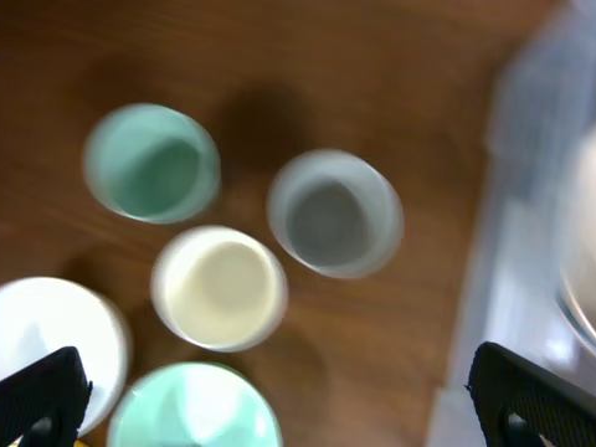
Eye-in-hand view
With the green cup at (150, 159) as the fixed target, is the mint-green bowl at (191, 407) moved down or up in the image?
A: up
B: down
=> A: up
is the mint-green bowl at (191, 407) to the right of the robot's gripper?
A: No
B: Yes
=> A: No
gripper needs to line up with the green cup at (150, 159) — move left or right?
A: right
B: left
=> B: left
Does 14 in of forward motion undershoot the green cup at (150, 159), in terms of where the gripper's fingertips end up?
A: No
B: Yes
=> A: No
